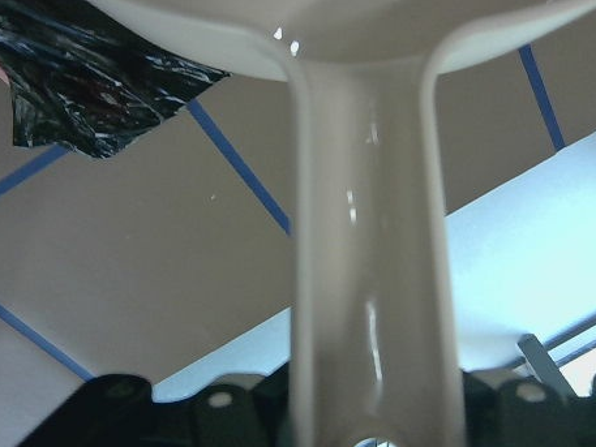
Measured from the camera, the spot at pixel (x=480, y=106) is 48.7 cm away.
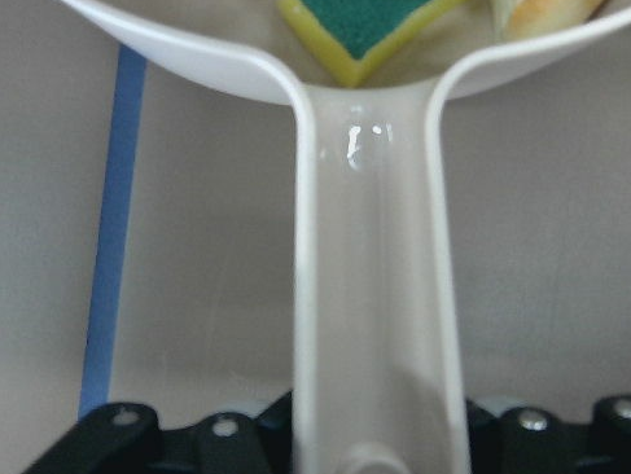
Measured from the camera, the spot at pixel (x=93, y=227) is 21.5 cm away.
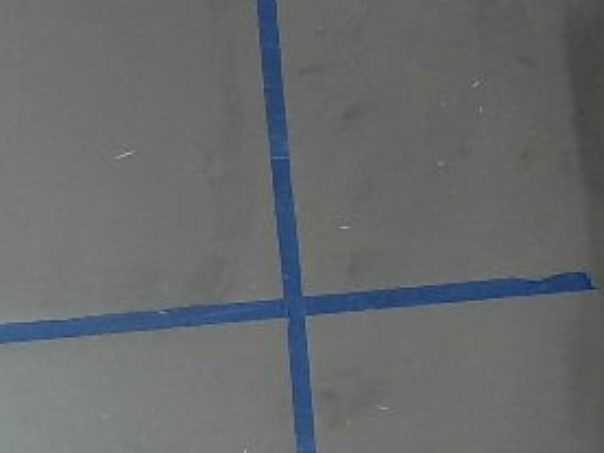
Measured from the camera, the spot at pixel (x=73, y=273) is 51.2 cm away.
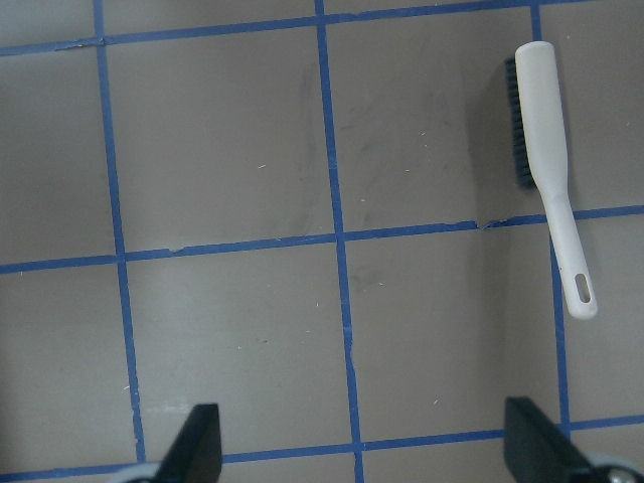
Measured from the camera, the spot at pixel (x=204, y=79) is 50.9 cm away.
